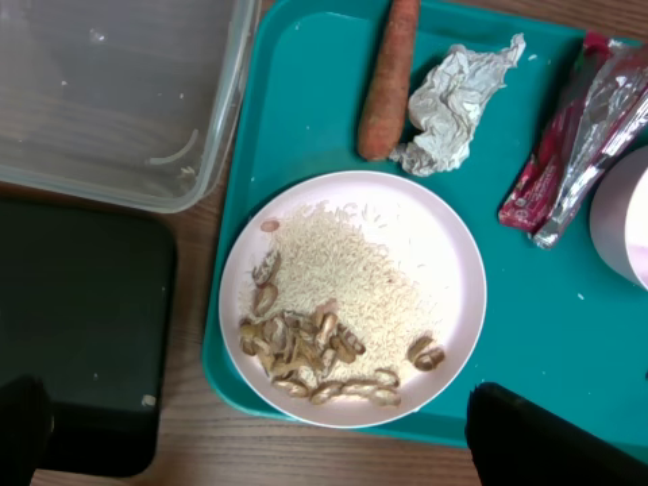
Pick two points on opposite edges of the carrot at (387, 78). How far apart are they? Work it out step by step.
Real span ≈ 2.2 cm
Endpoints: (373, 76), (408, 83)
Span in the image = √((408 - 373)² + (83 - 76)²) = 36 px
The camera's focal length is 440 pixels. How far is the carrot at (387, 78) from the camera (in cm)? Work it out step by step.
Depth = focal length · real span / span in the image = 440 · 2.2 / 36 = 26.9 cm
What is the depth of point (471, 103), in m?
0.275
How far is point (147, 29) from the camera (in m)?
0.286
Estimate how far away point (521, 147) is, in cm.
30.8
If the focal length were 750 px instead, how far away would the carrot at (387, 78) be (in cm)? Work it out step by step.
Depth = focal length · real span / span in the image = 750 · 2.2 / 36 = 45.8 cm
